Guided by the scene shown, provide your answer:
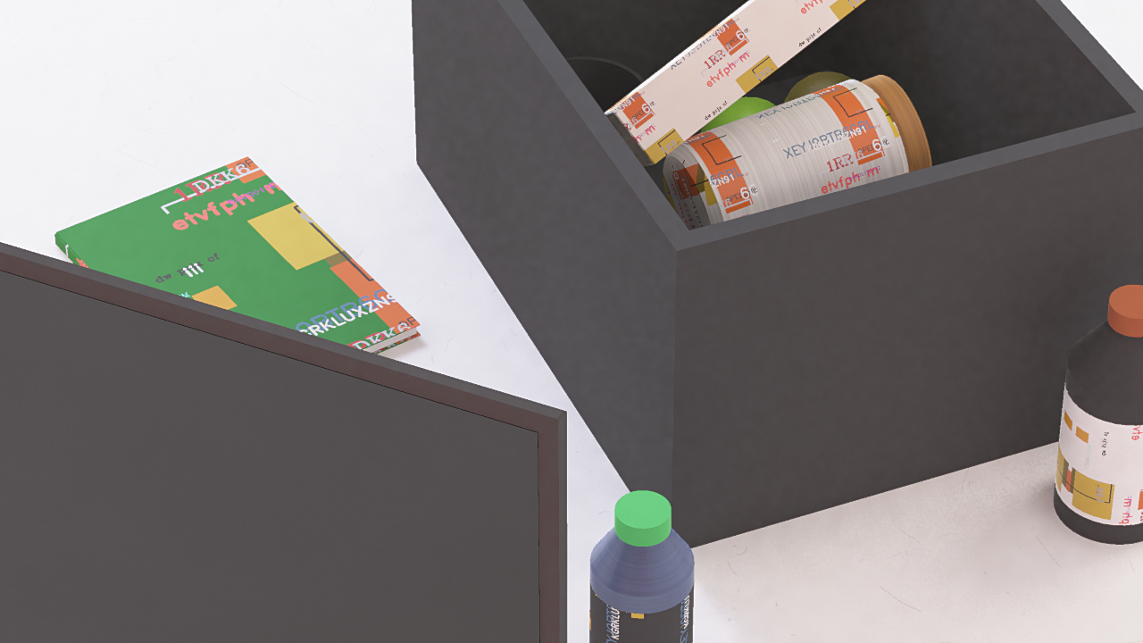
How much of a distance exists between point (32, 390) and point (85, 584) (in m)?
0.11

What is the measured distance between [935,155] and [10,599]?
2.835ft

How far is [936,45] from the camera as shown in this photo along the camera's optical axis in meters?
2.41

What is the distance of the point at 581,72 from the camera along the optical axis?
8.065 feet

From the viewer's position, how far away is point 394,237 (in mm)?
2447

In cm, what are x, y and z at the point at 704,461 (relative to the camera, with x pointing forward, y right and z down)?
(218.7, 7.4, 7.8)

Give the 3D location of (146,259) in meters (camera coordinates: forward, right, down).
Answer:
(2.416, -0.262, -0.038)

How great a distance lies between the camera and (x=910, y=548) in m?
2.23

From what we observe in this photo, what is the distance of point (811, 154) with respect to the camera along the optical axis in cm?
223.1

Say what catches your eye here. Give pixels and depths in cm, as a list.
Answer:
- jar [796,152]: 223.0 cm

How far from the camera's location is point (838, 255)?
2132 millimetres

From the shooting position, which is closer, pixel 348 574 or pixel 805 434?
pixel 348 574

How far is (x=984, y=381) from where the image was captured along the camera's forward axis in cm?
224.0

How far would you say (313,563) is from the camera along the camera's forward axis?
5.478 feet

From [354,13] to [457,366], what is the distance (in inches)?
14.87

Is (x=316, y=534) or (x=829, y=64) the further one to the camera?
(x=829, y=64)

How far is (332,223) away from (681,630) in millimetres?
473

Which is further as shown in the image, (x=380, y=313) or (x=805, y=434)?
(x=380, y=313)
